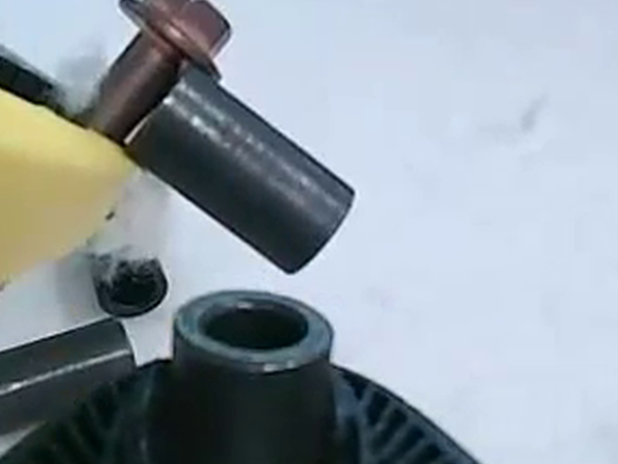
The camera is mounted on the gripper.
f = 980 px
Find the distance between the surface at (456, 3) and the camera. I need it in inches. I'd say 16.3 in.
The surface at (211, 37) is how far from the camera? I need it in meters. Estimated at 0.159 m.
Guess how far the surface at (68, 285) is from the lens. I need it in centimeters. It's about 25.9 cm away.
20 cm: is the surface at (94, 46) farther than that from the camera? yes
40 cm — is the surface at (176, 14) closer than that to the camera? yes
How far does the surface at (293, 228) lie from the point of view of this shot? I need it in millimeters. Roughly 157 mm from the viewpoint.
